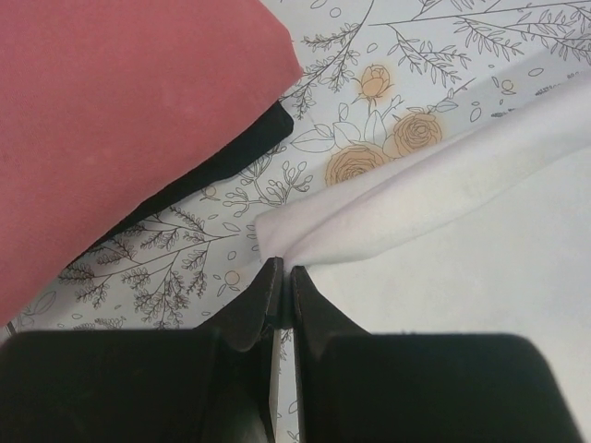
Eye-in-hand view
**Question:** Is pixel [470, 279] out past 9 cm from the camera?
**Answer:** Yep

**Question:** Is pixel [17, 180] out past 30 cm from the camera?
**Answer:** Nope

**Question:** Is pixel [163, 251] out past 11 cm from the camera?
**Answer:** Yep

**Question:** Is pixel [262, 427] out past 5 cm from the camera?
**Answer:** Yep

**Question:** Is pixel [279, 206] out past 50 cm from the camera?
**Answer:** Nope

